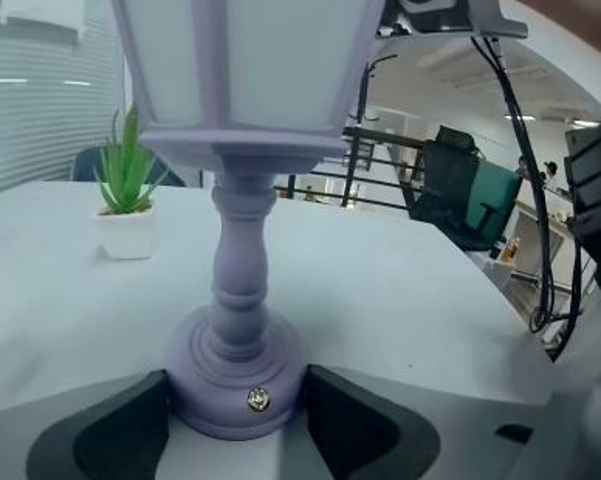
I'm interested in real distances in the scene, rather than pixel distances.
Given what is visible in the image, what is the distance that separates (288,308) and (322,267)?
0.07 metres

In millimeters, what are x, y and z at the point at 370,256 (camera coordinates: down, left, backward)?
(17, -78, -263)

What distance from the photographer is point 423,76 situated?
3.27m

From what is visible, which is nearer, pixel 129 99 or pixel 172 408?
pixel 172 408

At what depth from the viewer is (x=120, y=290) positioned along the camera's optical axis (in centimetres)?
13.8

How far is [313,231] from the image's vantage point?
299 mm

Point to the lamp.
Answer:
(247, 13)

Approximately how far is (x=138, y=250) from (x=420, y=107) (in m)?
4.48

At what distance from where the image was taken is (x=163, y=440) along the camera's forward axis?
6.5 centimetres

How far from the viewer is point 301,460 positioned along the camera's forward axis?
0.255 feet

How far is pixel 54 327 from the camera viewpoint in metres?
0.09

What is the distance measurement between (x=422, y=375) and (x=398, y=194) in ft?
11.02

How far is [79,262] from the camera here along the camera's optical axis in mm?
152

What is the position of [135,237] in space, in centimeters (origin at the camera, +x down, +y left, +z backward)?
(-0.4, 13.9, -16.6)

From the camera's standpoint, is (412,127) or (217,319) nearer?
(217,319)

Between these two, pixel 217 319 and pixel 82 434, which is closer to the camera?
pixel 82 434

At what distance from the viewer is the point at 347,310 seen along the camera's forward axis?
17.4 cm

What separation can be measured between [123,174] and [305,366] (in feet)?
0.63
